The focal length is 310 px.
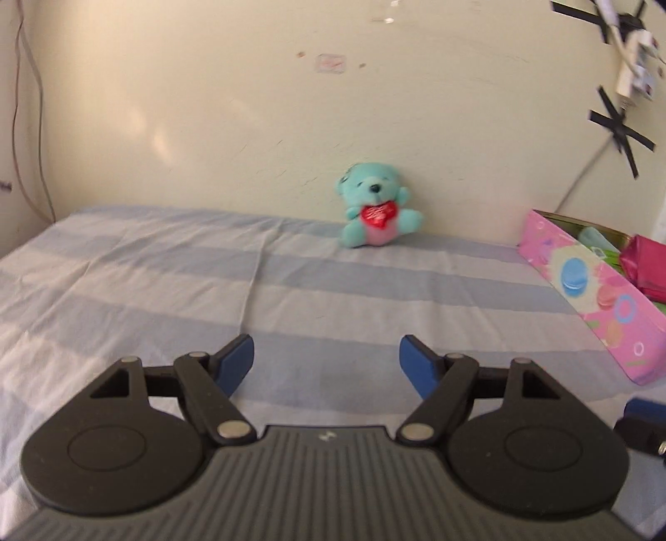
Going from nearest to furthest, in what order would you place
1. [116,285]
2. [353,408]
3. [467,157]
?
[353,408] → [116,285] → [467,157]

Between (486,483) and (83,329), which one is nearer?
(486,483)

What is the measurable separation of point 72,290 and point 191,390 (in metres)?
0.26

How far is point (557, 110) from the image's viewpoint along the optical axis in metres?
0.32

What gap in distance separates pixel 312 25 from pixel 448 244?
340mm

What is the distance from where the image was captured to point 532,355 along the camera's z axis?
21.1cm

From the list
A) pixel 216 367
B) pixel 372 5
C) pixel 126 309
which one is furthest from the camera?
pixel 372 5

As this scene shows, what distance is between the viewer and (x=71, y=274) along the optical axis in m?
0.25

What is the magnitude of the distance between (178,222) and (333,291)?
0.788 feet

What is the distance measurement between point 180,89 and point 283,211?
23.4 centimetres

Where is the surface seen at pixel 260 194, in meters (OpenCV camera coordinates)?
(-0.091, -0.103, 0.419)

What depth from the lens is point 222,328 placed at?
0.22 meters

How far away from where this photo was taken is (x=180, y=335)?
0.21m

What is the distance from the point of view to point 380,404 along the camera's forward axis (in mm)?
173

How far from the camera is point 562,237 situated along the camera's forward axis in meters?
0.31

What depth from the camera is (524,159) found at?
0.37 meters

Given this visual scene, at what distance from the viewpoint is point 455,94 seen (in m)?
0.33

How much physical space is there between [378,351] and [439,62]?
353 mm

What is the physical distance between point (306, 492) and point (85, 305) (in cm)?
26.9

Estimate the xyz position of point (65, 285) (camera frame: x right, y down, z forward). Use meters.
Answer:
(-0.261, 0.017, 0.230)

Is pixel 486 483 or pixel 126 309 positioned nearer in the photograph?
pixel 486 483

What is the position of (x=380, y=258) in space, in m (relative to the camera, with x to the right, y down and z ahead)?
(0.060, -0.011, 0.340)

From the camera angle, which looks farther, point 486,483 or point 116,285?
point 116,285
